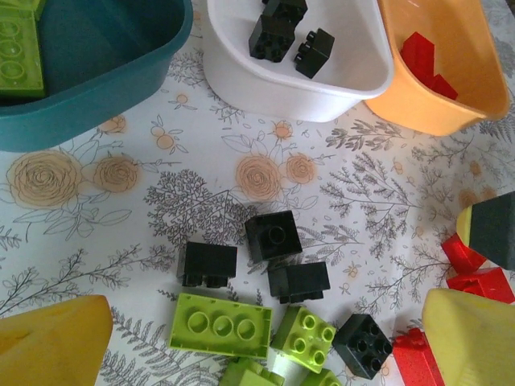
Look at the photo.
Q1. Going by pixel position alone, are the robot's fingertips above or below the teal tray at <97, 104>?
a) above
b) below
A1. b

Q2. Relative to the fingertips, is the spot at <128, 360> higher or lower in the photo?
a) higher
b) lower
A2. b

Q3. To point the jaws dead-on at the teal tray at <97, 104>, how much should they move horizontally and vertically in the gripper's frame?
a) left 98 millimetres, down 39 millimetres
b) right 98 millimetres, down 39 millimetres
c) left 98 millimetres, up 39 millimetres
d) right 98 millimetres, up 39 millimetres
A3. c

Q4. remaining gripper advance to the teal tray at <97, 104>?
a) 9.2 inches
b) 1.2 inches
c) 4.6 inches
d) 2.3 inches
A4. c

